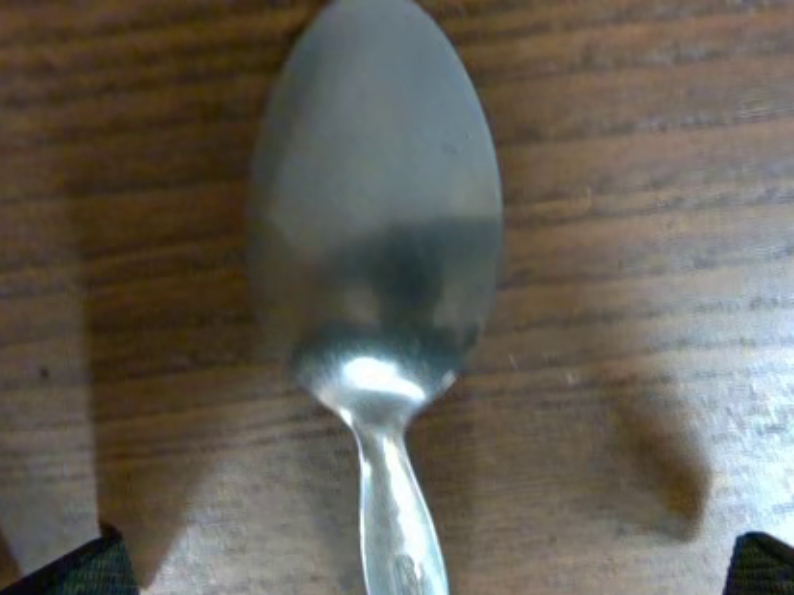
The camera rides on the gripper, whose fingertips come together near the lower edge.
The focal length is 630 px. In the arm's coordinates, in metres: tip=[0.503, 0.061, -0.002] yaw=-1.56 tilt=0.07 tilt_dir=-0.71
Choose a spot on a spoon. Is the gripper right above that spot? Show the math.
Spoon: pixel (376, 191)
Going straight down, the gripper lands at: (429, 555)
Offset right in the image ≈ -0.006 m
Offset up in the image ≈ 0.056 m
Image right, in the arm's axes = (cos(yaw), sin(yaw)) = (cos(-1.56), sin(-1.56)) = (0.011, -1.000)
Image up, in the arm's axes = (-sin(yaw), cos(yaw)) = (1.000, 0.011)
Move = offset right × image right + offset up × image up = -0.006 × (0.011, -1.000) + 0.056 × (1.000, 0.011) = (0.056, 0.007) m
New position = tip + move = (0.503, 0.061) + (0.056, 0.007) = (0.559, 0.068) m
Distance to move = √(0.056² + 0.007²) = 0.056 m
Lined up (within 0.02 m)? 0.056 ≥ 0.02, so no
